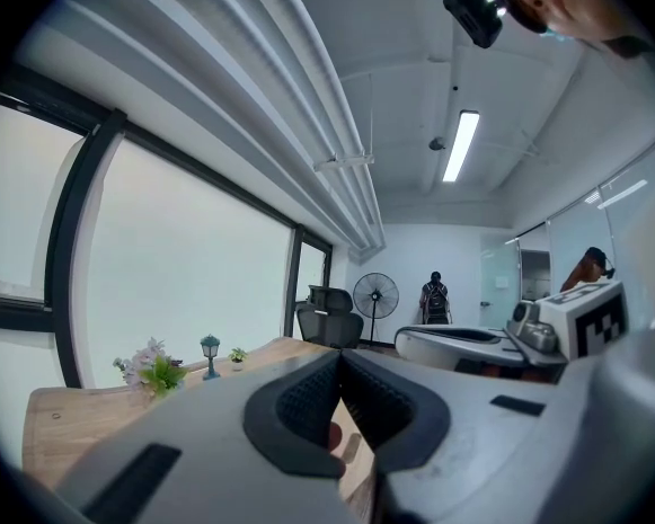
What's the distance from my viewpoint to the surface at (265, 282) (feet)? 5 ft.
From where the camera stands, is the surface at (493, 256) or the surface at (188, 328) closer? The surface at (188, 328).
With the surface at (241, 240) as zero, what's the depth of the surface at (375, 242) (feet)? 6 ft.
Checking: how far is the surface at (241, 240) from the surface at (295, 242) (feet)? 2 ft.
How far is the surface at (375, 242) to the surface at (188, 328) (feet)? 9 ft.
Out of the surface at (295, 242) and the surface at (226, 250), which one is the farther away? The surface at (295, 242).
